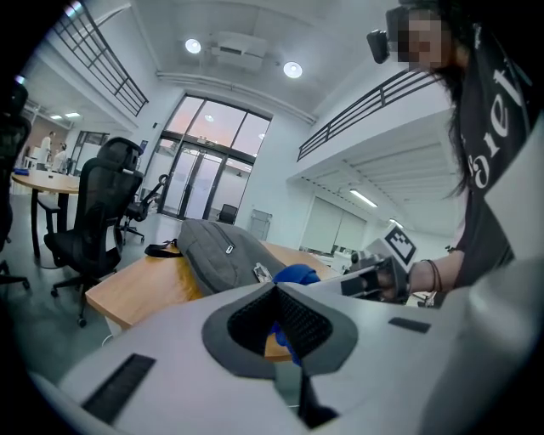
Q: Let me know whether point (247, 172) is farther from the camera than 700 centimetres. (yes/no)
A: No.
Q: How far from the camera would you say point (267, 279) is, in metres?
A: Looks like 0.316 metres.
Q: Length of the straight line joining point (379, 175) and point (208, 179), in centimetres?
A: I get 476.6 centimetres.
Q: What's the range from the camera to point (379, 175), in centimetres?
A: Estimated at 234.2 centimetres.
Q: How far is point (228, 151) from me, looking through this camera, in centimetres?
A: Around 383.0 centimetres.
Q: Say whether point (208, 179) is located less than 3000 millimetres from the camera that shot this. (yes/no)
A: No.
